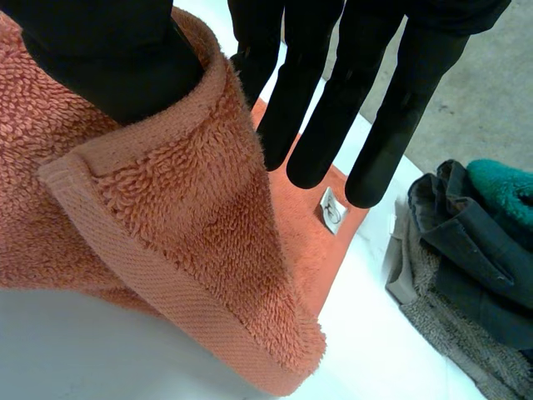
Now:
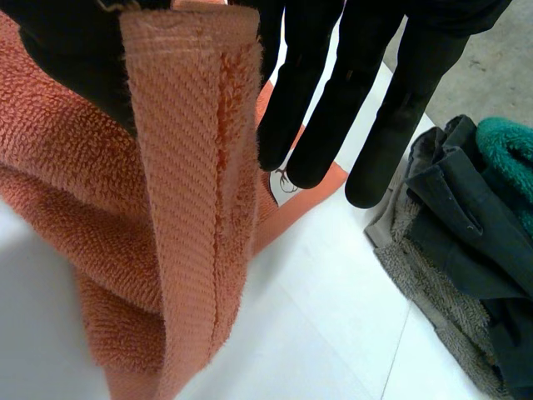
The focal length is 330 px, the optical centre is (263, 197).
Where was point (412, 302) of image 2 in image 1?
[448, 358]
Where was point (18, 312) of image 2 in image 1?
out of view
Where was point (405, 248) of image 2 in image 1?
[432, 302]
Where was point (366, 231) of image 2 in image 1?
[387, 288]
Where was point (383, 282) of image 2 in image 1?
[416, 340]
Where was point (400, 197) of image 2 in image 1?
[413, 248]
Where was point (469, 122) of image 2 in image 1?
[459, 167]
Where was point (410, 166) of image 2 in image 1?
[415, 215]
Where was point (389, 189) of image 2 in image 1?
[396, 239]
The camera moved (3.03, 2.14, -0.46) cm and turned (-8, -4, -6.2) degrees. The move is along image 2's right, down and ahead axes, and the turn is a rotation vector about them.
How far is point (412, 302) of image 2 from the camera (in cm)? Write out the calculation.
In image 1: (448, 358)
Lens distortion: small
With the camera's turn undone = (448, 358) rotated by (8, 4, 6.2) degrees = (451, 329)
Parallax in x = 451 − 412 = 39 px
Pixels from centre = 451 − 263 = 188 px
Depth = (focal length × move right − pixels from centre × move ahead) ÷ parallax = (330 × 3.03 − 188 × (-0.46)) ÷ 39 = (999.9 − (-86.48)) ÷ 39 = 1086.38 ÷ 39 = 27.9 cm
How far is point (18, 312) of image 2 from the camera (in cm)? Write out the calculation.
In image 1: out of view, so can't triangulate
Depth by eye ≈ 12.7 cm
